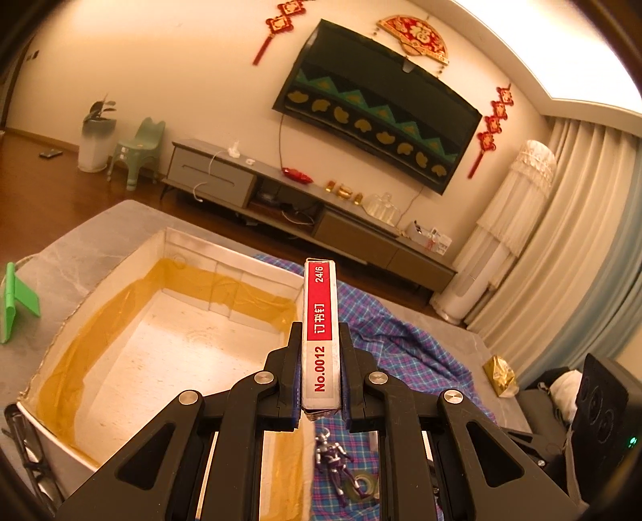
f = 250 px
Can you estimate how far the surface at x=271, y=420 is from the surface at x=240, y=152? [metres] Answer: 1.892
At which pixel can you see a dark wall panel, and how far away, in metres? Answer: x=373, y=108, 1.416m
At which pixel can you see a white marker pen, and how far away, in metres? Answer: Not in the image.
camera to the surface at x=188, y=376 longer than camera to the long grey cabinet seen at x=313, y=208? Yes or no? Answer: No.
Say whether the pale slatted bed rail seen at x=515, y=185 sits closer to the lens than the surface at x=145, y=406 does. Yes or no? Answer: Not in the image.
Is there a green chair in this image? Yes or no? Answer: Yes.
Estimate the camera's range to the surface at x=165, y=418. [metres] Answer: 0.053
